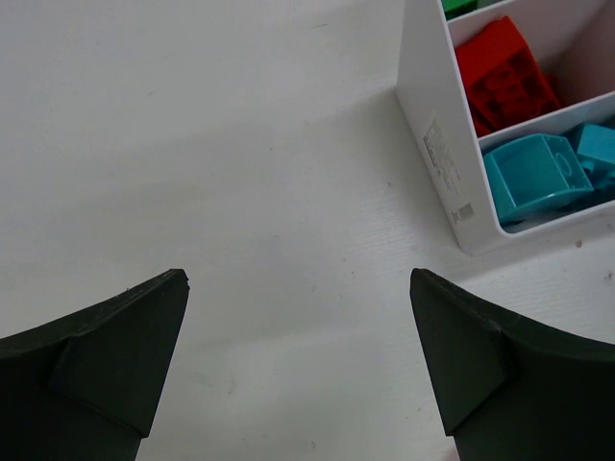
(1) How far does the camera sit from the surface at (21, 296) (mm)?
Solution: About 281 mm from the camera.
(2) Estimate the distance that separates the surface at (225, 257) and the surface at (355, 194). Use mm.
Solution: approx 104 mm
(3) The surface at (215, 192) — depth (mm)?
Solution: It's about 283 mm away.
